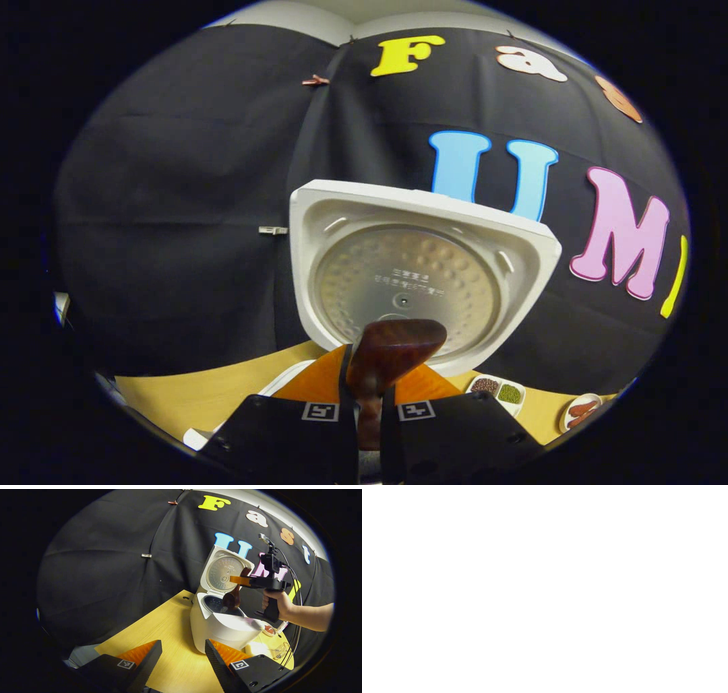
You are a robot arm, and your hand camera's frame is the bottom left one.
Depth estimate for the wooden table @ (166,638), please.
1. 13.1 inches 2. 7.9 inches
1
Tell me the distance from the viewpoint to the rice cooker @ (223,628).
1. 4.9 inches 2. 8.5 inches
2
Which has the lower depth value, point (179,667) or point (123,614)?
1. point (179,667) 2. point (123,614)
1
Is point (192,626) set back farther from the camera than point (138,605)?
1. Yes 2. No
2
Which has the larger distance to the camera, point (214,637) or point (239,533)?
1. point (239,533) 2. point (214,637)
1
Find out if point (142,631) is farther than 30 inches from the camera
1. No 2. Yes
1
